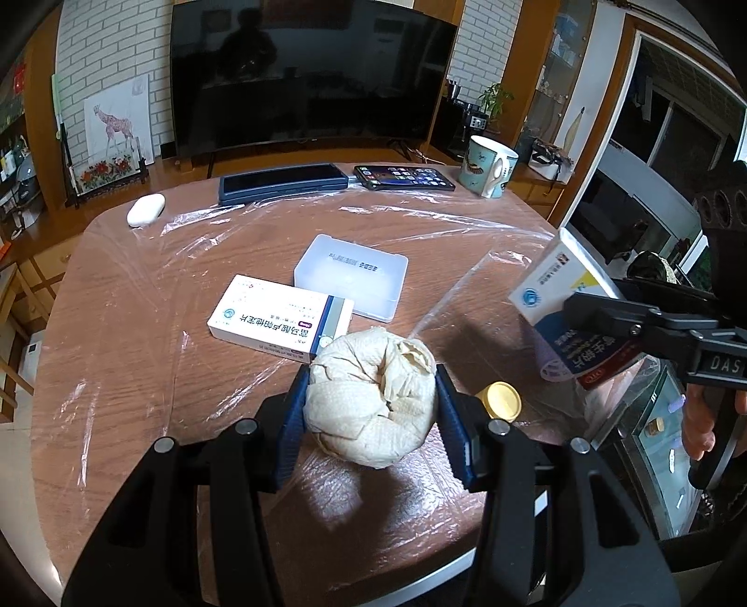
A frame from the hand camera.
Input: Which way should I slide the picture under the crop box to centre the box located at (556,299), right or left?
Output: Left.
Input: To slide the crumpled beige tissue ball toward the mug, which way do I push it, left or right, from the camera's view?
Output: Right.
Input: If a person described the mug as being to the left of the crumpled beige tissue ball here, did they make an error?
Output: Yes.
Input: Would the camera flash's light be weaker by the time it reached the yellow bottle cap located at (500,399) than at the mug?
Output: No.
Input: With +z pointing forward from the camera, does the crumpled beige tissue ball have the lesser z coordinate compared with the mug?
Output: Yes.
